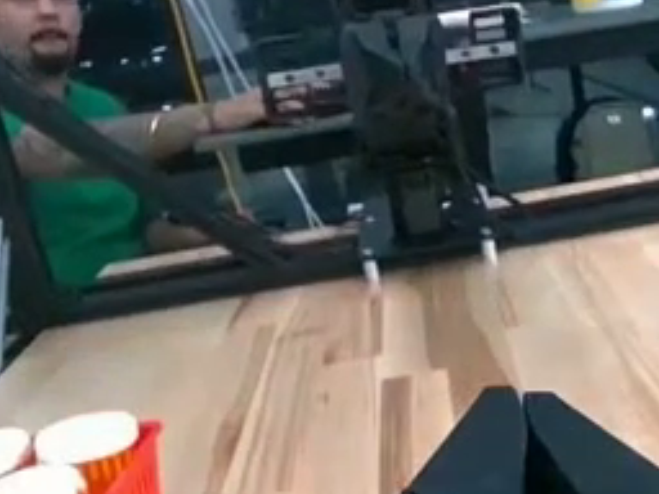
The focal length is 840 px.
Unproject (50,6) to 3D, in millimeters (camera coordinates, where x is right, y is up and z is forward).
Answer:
(-454, 397, 1474)

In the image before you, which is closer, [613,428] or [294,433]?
[613,428]

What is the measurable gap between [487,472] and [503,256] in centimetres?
67.6

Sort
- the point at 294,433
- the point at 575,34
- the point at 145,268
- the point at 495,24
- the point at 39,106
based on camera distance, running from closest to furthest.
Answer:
the point at 294,433
the point at 495,24
the point at 39,106
the point at 145,268
the point at 575,34

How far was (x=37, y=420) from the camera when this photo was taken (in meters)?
0.610

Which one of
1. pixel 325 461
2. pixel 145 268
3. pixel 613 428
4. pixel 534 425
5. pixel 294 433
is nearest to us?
pixel 534 425

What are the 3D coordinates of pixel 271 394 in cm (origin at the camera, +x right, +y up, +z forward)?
(-3.7, -9.9, 56.8)

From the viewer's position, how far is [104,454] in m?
0.397

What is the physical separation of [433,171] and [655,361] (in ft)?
1.017

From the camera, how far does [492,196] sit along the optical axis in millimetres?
844

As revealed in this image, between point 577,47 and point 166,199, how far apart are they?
2.302 ft

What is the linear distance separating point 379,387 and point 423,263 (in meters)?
0.232

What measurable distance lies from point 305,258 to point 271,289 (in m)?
0.041

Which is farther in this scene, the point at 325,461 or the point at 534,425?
the point at 325,461

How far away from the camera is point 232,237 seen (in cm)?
77.0

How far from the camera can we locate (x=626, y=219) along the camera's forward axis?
74.2 centimetres

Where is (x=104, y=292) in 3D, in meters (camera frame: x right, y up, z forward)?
(-0.205, -0.043, 0.814)

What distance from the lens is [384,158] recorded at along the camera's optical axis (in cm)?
74.4

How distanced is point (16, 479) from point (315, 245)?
454 mm

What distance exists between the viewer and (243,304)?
753 mm

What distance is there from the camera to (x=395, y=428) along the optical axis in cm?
48.9

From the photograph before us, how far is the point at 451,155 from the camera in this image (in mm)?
737
